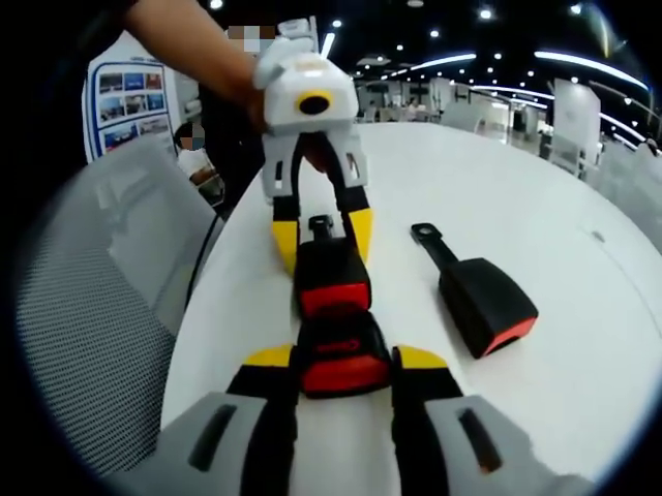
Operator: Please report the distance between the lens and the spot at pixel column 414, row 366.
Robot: roughly 8.3 cm
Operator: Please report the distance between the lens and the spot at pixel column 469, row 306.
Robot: roughly 11.5 cm
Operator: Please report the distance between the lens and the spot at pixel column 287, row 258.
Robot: roughly 18.1 cm
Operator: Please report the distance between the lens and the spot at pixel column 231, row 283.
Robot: roughly 19.0 cm
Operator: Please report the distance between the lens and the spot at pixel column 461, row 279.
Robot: roughly 13.1 cm
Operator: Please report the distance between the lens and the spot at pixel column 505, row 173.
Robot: roughly 38.7 cm
